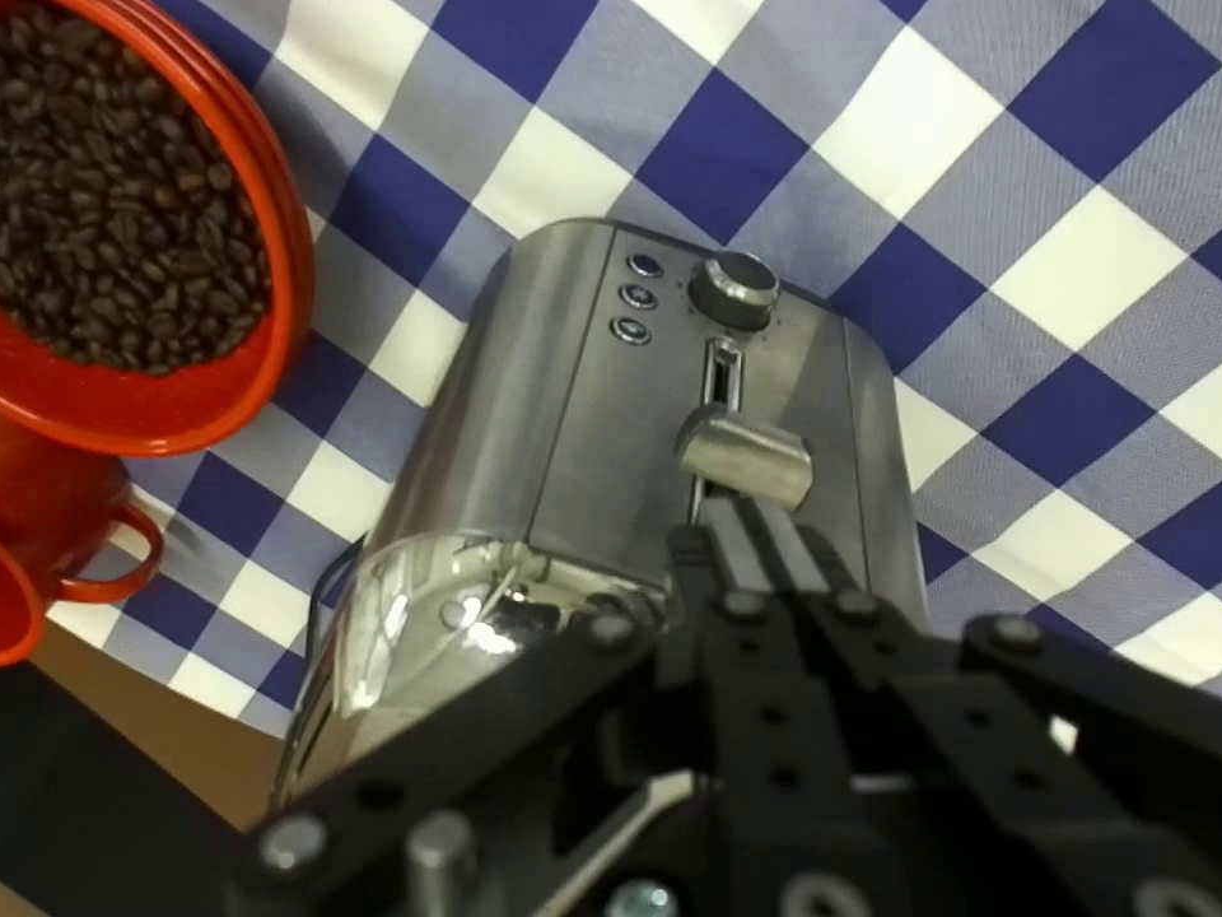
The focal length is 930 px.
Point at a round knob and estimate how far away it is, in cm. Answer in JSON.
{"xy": [736, 292], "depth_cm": 28.2}
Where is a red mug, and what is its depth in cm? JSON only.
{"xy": [21, 497], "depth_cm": 37.9}
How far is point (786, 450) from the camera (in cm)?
22.9
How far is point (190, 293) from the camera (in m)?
0.338
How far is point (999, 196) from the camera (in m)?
0.309
